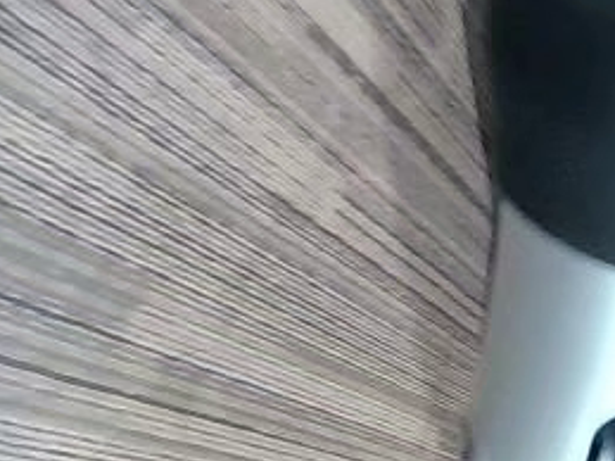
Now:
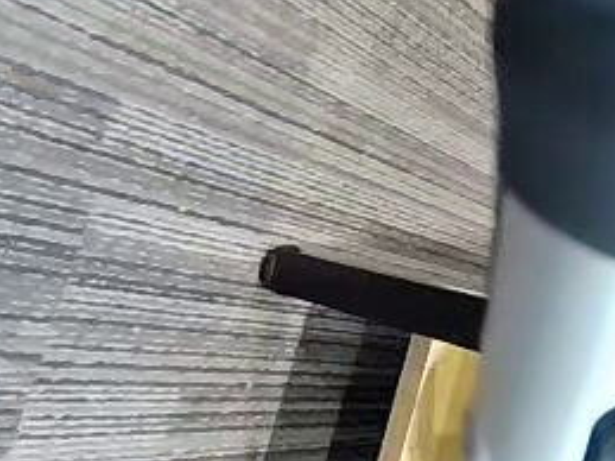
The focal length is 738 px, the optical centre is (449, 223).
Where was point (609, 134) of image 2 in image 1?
on the gripper
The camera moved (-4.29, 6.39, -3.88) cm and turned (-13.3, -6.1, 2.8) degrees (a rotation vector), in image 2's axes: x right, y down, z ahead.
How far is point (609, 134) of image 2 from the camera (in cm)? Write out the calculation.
Same point in image 1: it moves with the camera, so can't triangulate
Estimated depth ~ 6.8 cm
